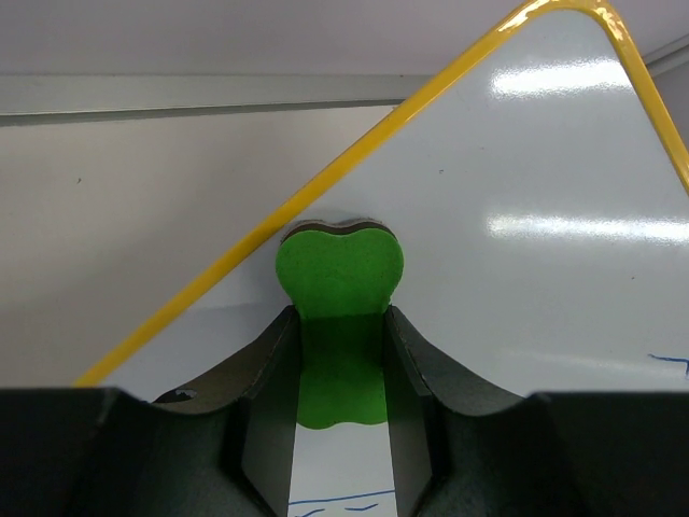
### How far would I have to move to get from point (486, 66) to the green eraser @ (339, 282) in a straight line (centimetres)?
8.2

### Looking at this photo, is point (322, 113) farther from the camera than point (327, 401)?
yes

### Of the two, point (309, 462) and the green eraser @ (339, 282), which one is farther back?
point (309, 462)

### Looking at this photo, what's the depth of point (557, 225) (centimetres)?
15.3

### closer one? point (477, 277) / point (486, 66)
point (486, 66)

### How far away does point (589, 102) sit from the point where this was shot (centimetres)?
14.0

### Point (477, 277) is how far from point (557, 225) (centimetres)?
3.4

